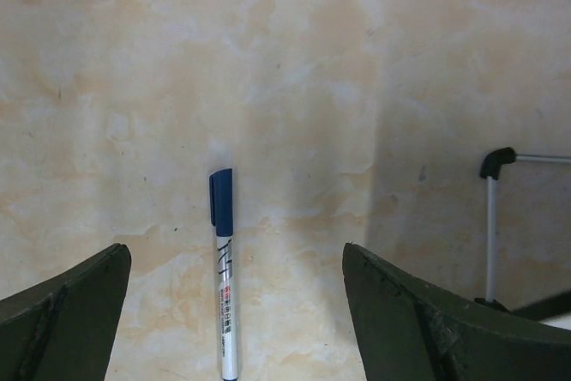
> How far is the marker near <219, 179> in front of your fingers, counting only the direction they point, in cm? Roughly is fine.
Something like 8 cm.
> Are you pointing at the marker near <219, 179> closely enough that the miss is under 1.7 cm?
Nope
